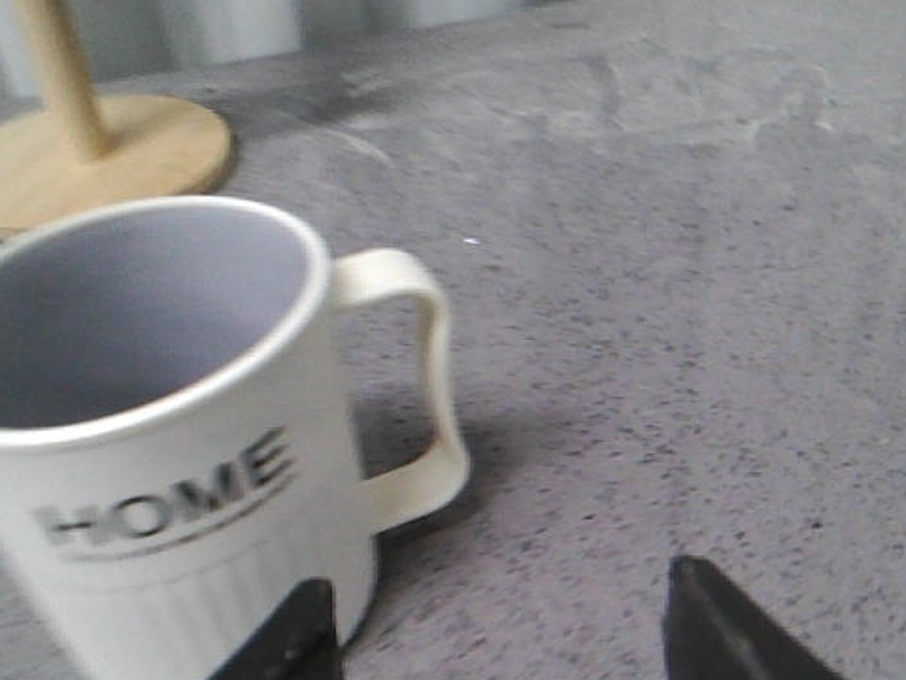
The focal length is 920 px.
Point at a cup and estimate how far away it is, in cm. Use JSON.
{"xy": [119, 384], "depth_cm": 21.0}
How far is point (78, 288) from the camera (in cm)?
19.9
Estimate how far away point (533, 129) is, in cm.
42.9
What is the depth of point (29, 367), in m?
0.19
